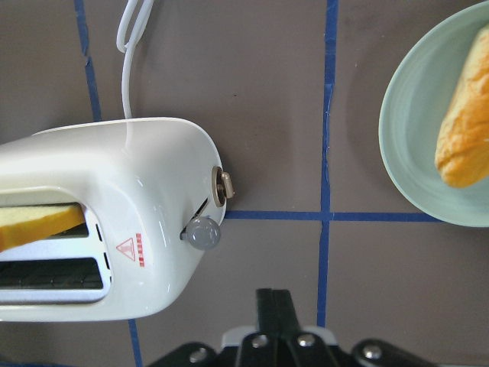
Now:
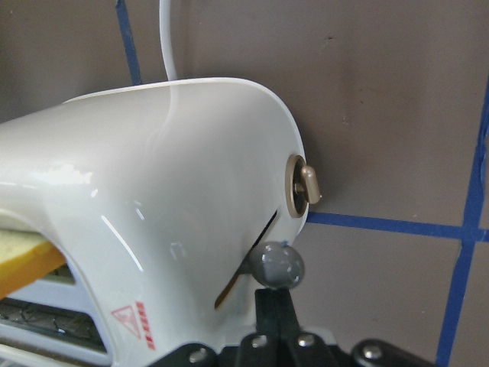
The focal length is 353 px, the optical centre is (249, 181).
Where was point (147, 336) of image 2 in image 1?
[140, 257]
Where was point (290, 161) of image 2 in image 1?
[214, 170]
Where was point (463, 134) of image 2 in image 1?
[314, 154]
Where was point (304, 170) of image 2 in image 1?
[223, 175]
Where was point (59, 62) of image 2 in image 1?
[29, 103]
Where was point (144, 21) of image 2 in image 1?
[106, 78]
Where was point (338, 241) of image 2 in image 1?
[247, 230]
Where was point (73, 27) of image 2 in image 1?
[46, 78]
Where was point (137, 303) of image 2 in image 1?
[136, 234]
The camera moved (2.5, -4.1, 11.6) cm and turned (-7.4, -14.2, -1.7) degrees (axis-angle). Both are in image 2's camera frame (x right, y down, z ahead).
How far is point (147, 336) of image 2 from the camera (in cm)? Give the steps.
Same point in image 1: (140, 257)
Lens distortion: small
Without the rotation = (140, 257) rotated by (7.4, 14.2, 1.7) degrees = (231, 206)
Disparity in y = 206 - 336 = -130 px
Pixels from centre = 206 - 181 = 25 px
Depth = (focal length * move down - pixels from centre * move ahead) / disparity = (353 * (-4.1) - 25 * 11.6) / (-130) = (-1447.3 - 290) / (-130) = -1737.3 / (-130) = 13.4 cm
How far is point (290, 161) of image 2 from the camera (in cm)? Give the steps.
Same point in image 1: (214, 170)
Lens distortion: small
Without the rotation = (214, 170) rotated by (7.4, 14.2, 1.7) degrees = (303, 124)
Disparity in y = 124 - 161 = -37 px
Pixels from centre = 124 - 181 = -57 px
Depth = (focal length * move down - pixels from centre * move ahead) / disparity = (353 * (-4.1) - (-57) * 11.6) / (-37) = (-1447.3 - (-661.2)) / (-37) = -786.1 / (-37) = 21.2 cm
